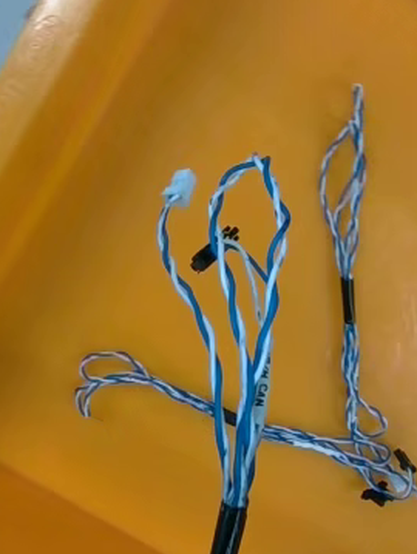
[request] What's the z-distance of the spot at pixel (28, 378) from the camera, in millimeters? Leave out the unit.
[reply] 269
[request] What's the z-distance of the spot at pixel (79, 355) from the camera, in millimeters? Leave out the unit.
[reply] 268
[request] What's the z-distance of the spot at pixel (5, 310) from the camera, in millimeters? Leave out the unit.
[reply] 266
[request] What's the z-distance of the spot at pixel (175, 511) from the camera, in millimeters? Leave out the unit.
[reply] 277
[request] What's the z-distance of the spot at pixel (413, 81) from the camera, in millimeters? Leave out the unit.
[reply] 259
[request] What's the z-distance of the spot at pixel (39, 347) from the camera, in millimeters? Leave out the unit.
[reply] 268
